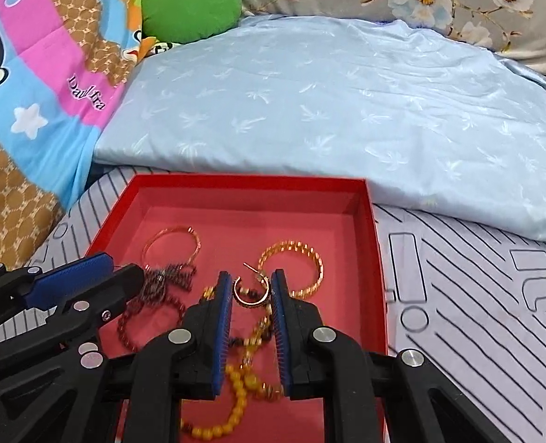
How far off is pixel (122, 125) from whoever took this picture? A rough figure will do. 38 centimetres.
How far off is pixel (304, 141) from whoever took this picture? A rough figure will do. 33 centimetres.
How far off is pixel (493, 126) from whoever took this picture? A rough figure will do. 35 centimetres.
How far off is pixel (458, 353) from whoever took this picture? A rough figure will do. 18 centimetres.
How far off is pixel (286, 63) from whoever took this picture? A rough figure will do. 51 centimetres.
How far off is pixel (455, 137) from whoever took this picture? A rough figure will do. 33 centimetres.
